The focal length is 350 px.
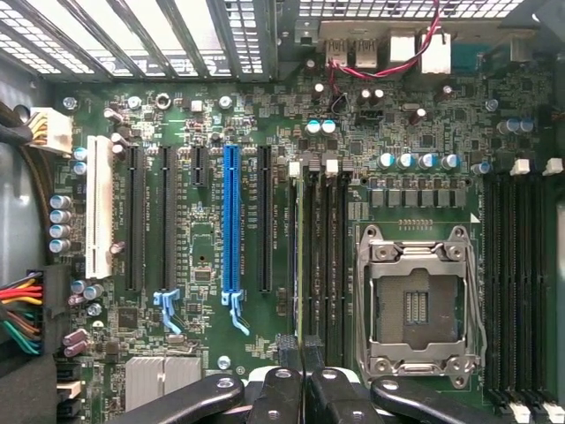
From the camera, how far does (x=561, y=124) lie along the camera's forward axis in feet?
0.718

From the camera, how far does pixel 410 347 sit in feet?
0.709

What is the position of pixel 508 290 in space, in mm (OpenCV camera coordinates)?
(143, 47, 217)

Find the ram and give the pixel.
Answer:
(300,256)

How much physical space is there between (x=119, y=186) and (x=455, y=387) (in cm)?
25.0

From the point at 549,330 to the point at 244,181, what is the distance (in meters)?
0.217

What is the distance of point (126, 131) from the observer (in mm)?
221

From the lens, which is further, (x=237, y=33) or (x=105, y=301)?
(x=105, y=301)

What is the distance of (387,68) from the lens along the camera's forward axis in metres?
0.204

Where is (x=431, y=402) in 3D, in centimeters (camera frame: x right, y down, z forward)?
(3.6, 4.5, 8.3)

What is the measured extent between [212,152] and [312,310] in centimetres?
11.9

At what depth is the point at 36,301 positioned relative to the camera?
0.635 ft

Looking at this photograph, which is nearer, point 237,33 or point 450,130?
point 237,33

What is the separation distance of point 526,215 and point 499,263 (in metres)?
0.035

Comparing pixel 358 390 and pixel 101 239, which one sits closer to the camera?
pixel 358 390

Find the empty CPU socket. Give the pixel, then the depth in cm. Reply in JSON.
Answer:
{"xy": [415, 305], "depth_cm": 21.9}

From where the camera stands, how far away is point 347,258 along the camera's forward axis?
220mm

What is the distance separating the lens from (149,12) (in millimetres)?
151

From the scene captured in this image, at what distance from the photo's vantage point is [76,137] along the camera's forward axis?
0.222 m
